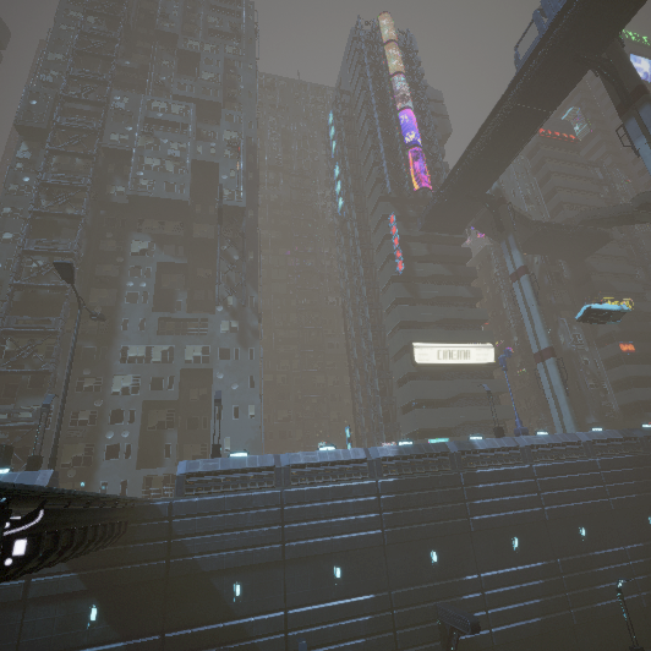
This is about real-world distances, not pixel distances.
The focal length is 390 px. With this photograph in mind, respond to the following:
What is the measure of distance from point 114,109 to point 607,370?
67628 mm

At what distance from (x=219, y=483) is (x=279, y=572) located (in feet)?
19.2

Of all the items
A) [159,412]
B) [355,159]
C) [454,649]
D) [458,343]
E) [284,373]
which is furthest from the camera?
[284,373]

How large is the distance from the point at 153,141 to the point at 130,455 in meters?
33.9

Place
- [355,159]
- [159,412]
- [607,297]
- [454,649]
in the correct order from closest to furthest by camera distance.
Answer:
1. [454,649]
2. [159,412]
3. [607,297]
4. [355,159]

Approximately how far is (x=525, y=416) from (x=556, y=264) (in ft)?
71.8

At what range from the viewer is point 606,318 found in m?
30.2

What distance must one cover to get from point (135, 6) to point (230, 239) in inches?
1629

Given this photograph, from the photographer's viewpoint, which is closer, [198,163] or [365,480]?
[365,480]

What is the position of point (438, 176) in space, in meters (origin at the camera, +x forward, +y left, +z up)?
(53.74, -15.85, 20.61)

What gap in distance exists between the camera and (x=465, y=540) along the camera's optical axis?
80.2ft

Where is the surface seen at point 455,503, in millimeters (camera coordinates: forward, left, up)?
(25276, -8659, -11773)

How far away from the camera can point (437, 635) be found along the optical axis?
2176 cm

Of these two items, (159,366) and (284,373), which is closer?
(159,366)

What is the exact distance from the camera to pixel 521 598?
23538 millimetres

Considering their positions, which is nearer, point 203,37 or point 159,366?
point 159,366

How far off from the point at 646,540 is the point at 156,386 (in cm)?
4221

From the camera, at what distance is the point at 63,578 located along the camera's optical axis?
1945 cm

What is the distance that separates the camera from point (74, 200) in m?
42.0

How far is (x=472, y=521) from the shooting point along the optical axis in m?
24.8

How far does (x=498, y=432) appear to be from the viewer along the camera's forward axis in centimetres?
3096

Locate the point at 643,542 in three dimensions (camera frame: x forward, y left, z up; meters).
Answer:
(27.17, -23.27, -15.91)

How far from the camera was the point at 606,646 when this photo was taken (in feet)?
77.6
